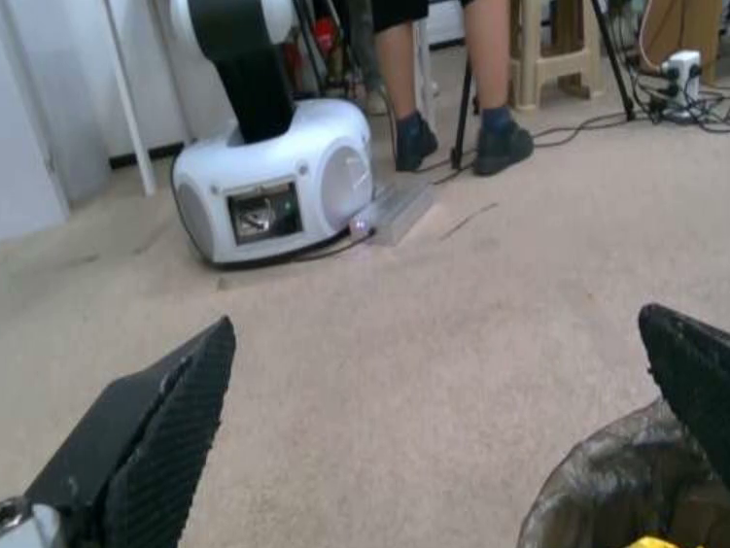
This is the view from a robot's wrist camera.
Measure the straight-line distance from the surface at (661, 268) to the surface at (704, 250). (in cm)
=> 10.5 cm
Could you estimate how far the surface at (242, 509) is from the camera (cm)?
=> 61.9 cm
Tell me how far into the scene the surface at (486, 286) sits, measured from the camera. (in cm)
=> 91.9 cm
How far is the surface at (704, 250) from me, looking through this camera (cm)?
=> 85.7 cm
The surface at (661, 268) or the surface at (91, 33), farther from camera?
=> the surface at (91, 33)
